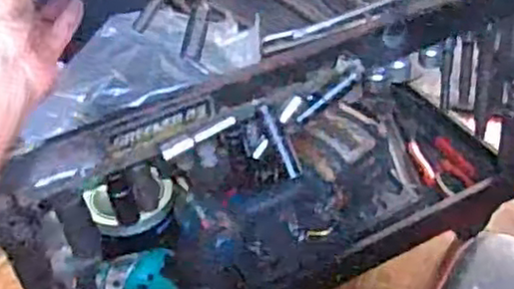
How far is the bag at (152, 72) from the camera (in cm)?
69.3
